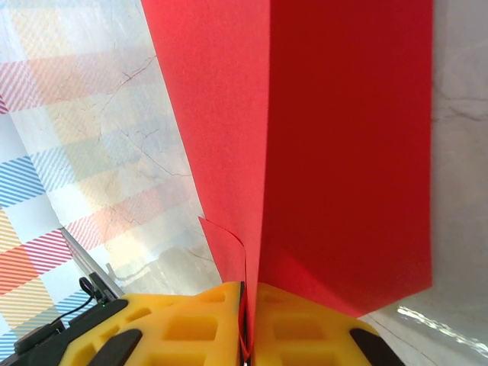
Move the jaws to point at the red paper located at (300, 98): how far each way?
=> right: 1.3cm and up: 5.9cm
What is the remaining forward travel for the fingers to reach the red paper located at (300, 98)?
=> about 0.7cm
